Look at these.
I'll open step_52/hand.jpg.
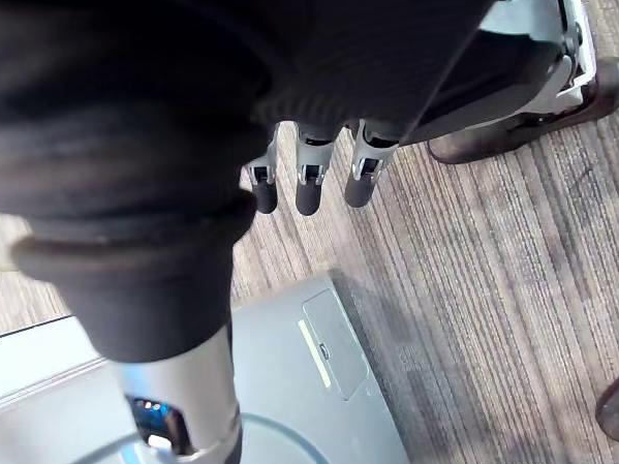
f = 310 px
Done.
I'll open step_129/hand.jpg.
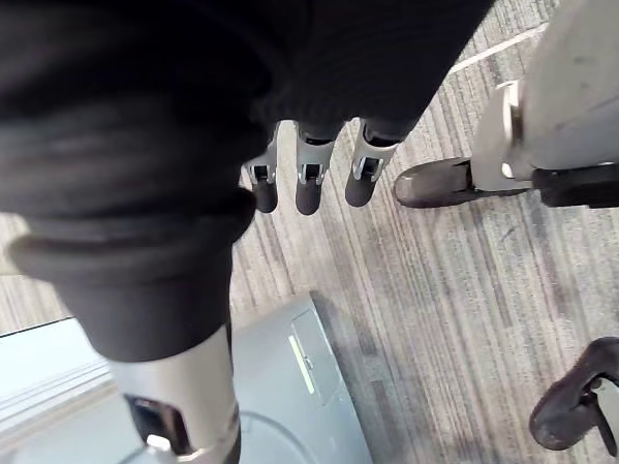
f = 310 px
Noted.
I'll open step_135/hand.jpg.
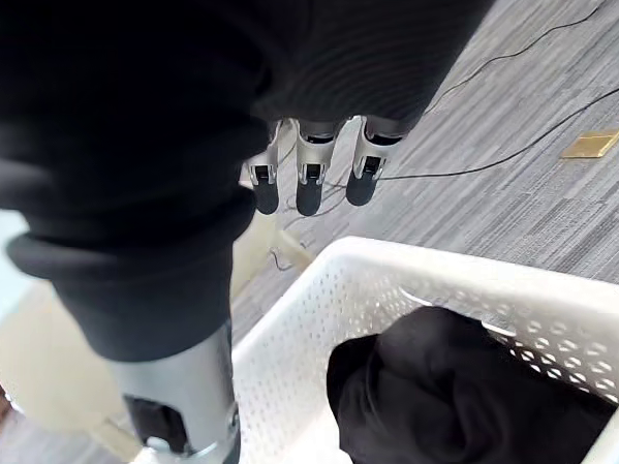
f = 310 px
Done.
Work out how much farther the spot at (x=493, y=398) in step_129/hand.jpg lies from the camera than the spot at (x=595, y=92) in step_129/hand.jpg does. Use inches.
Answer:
14.2 inches.
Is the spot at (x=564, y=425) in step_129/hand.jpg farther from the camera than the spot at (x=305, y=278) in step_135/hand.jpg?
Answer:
Yes.
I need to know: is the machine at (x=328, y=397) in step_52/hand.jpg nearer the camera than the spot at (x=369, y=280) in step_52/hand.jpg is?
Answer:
Yes.
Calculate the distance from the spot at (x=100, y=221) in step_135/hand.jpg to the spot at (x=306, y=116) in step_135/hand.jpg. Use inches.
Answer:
1.8 inches.
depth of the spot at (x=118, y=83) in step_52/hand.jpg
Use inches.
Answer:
1.5 inches.
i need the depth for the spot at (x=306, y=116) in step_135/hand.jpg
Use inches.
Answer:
2.8 inches.
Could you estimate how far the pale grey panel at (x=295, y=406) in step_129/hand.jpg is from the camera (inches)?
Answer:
16.8 inches.
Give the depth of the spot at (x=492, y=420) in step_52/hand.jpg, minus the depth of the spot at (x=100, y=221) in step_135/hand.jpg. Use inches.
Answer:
14.9 inches.
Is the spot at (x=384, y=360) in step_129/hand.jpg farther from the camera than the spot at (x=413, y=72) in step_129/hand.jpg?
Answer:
Yes.
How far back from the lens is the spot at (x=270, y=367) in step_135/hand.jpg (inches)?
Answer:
11.8 inches.
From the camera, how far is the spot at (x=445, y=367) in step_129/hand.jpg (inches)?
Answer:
20.1 inches.
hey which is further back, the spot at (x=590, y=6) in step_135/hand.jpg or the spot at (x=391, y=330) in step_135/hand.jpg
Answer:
The spot at (x=590, y=6) in step_135/hand.jpg.
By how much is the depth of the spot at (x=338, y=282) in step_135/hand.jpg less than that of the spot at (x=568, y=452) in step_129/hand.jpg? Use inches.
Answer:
6.0 inches.
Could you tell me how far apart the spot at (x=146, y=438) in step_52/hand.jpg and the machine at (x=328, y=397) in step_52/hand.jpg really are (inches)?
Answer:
14.4 inches.
